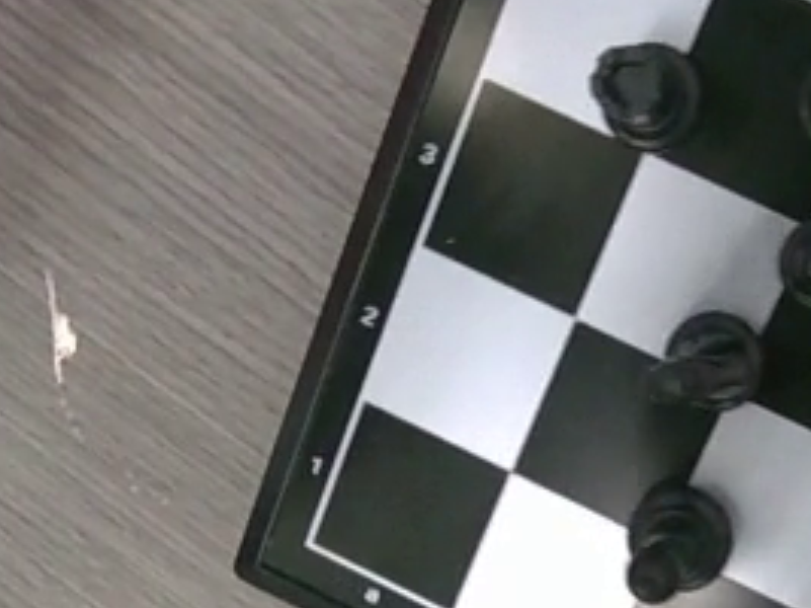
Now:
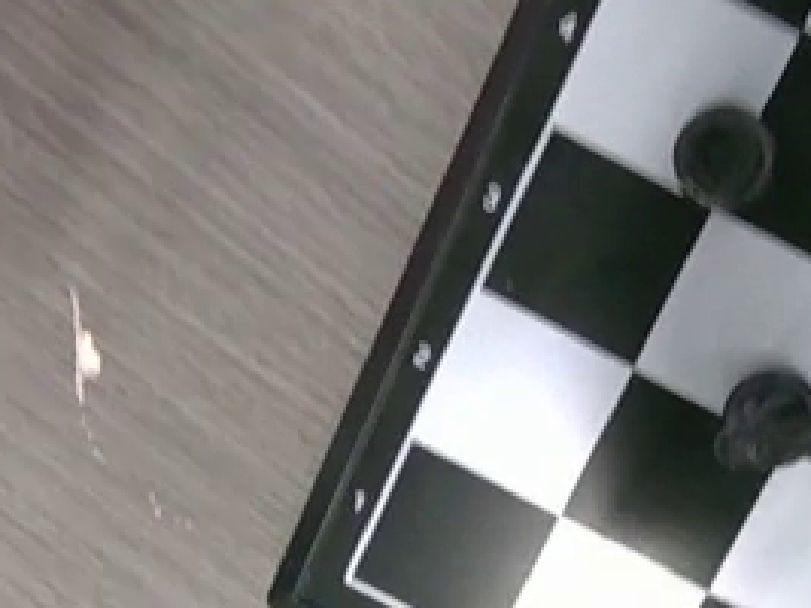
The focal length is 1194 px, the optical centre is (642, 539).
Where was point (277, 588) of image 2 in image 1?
[243, 555]
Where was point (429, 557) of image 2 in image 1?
[386, 520]
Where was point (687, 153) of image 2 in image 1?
[615, 96]
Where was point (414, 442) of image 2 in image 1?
[366, 403]
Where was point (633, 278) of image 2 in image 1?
[570, 226]
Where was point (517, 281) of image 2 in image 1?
[458, 235]
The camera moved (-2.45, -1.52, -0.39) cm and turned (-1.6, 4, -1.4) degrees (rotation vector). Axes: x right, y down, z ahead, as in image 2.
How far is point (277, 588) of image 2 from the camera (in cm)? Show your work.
Match in image 1: (243, 555)
Lens distortion: small
Without the rotation = (243, 555) rotated by (1.6, -4, 1.4) degrees = (148, 511)
Parallax in x = 148 − 277 = -129 px
Pixels from centre = 148 − 642 = -494 px
Depth = (focal length × move right − pixels from centre × move ahead) ÷ parallax = (1194 × (-2.45) − (-494) × (-0.39)) ÷ (-129) = (-2925.3 − 192.66) ÷ (-129) = -3117.96 ÷ (-129) = 24.2 cm
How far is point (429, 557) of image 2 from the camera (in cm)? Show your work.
Match in image 1: (386, 520)
Lens distortion: small
Without the rotation = (386, 520) rotated by (1.6, -4, 1.4) degrees = (298, 479)
Parallax in x = 298 − 429 = -131 px
Pixels from centre = 298 − 642 = -344 px
Depth = (focal length × move right − pixels from centre × move ahead) ÷ parallax = (1194 × (-2.45) − (-344) × (-0.39)) ÷ (-131) = (-2925.3 − 134.16) ÷ (-131) = -3059.46 ÷ (-131) = 23.4 cm
